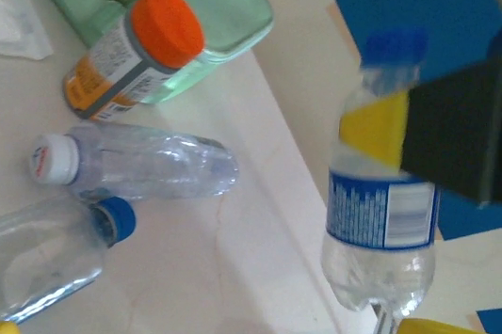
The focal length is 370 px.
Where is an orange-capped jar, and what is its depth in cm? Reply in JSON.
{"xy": [157, 38], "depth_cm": 23.1}
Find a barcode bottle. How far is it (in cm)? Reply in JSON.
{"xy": [381, 212], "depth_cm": 19.2}
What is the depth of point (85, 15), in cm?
29.2
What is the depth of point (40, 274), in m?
0.183
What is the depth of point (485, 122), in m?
0.142
